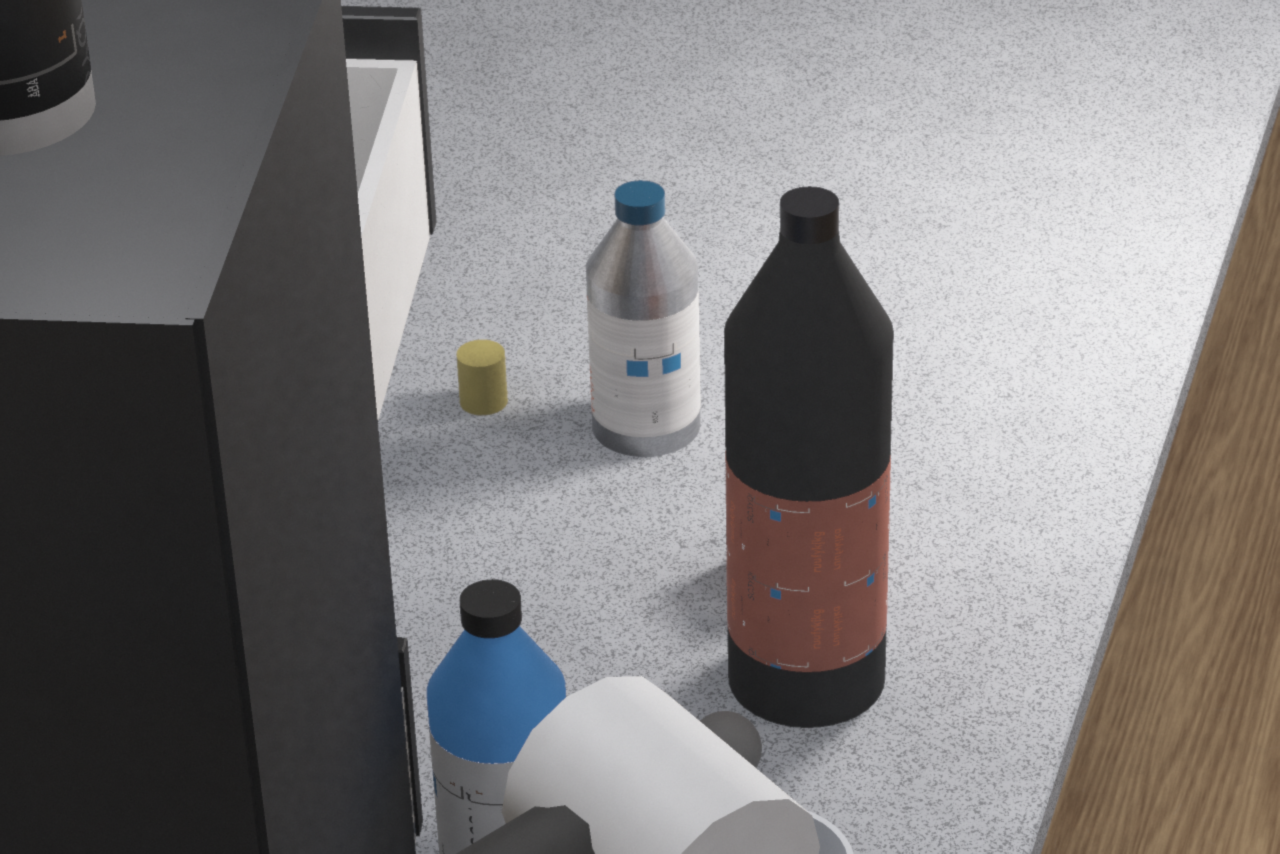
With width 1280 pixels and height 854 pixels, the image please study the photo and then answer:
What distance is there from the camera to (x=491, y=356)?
2.022 m

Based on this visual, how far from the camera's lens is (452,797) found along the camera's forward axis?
63.87 inches

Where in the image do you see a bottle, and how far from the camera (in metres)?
(484, 711), 1.586 metres

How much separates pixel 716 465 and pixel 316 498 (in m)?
0.666

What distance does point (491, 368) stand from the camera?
2016 mm

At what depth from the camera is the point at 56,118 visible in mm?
1227

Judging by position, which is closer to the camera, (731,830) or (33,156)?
(731,830)

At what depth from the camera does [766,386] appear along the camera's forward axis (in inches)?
65.38

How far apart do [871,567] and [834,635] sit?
0.043 meters

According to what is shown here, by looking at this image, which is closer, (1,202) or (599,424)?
(1,202)

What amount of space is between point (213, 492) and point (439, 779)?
48.5 cm

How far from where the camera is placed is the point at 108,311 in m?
1.136

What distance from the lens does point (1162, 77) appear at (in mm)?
2359

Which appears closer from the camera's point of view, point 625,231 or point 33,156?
point 33,156

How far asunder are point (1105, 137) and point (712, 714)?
71.9 cm

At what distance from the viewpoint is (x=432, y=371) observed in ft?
6.810

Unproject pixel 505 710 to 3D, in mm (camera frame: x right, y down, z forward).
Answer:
(-66, 138, 1586)

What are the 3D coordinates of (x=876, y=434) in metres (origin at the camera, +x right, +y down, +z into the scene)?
(0.123, 0.004, 1.690)
